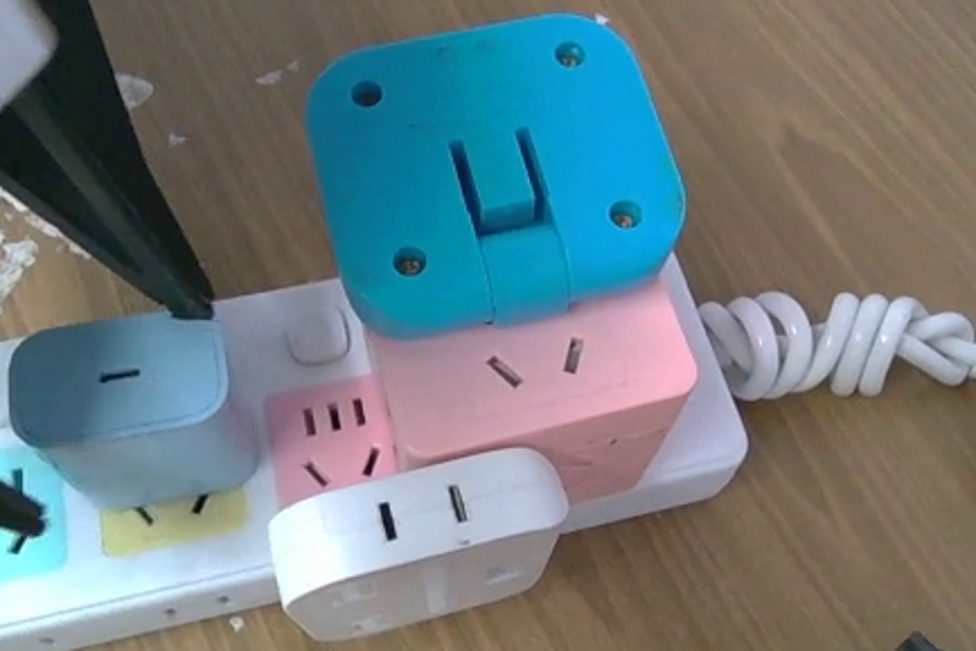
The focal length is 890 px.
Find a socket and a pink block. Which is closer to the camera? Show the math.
Socket: at (330, 433), depth ≈ 22.2 cm
Pink block: at (589, 384), depth ≈ 16.6 cm
Depths: 16.6 < 22.2
Closer to the camera: pink block
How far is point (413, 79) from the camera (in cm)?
16.6
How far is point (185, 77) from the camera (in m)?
0.308
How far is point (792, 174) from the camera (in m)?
0.303
